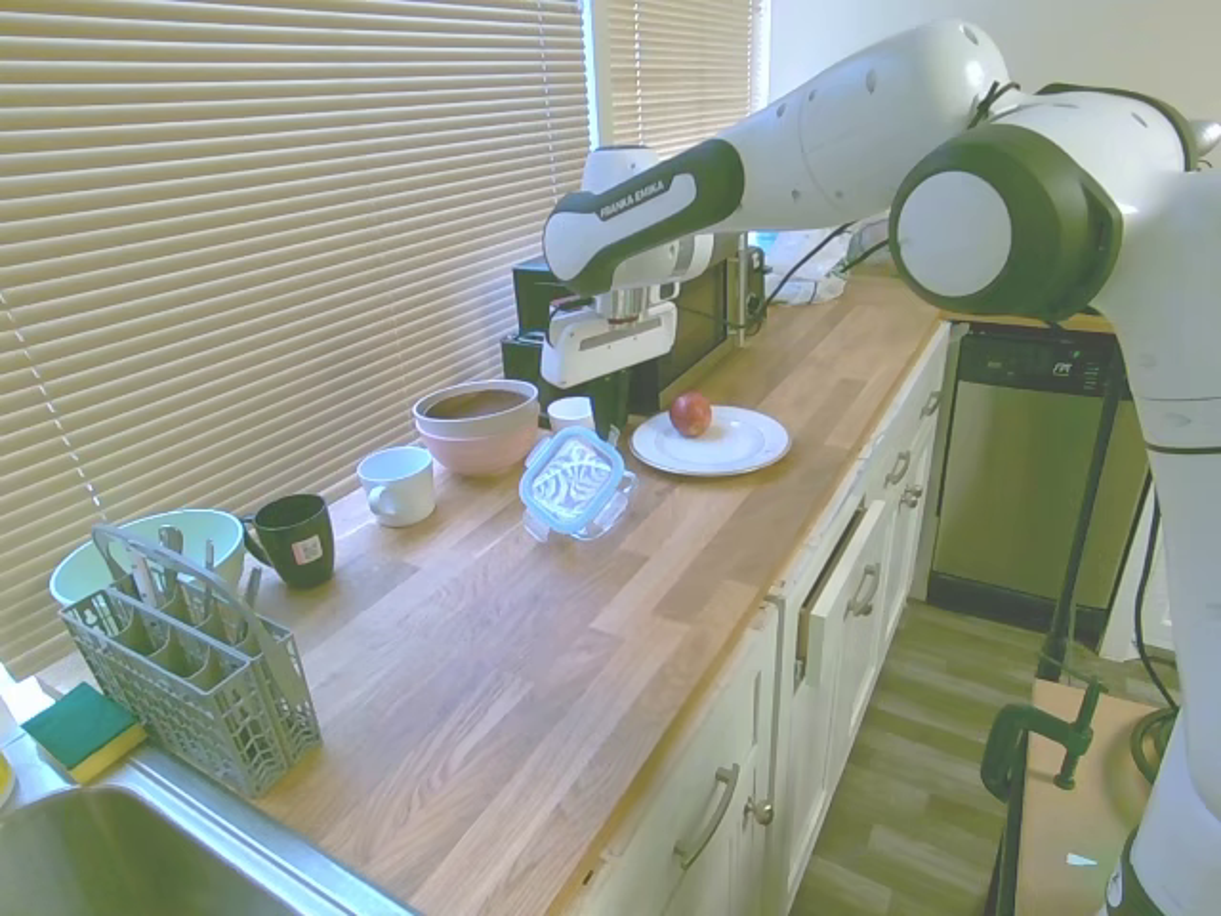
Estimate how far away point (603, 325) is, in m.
0.868
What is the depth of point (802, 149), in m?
0.535
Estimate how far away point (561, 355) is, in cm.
84.2
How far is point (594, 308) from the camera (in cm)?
85.8
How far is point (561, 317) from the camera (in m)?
0.838
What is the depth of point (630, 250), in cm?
65.8
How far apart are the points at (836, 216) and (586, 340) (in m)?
0.358
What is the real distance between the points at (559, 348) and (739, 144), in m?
0.334
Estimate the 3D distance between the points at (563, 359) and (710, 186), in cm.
31.4
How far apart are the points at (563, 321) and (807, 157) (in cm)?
36.7
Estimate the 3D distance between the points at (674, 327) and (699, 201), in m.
0.372
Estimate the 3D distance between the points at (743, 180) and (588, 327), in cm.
31.7
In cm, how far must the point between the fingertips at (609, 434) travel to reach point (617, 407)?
4.3
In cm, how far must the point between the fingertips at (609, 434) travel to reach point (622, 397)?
5.4
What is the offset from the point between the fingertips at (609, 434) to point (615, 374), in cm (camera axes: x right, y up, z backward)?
0.7, 7.1, 5.2
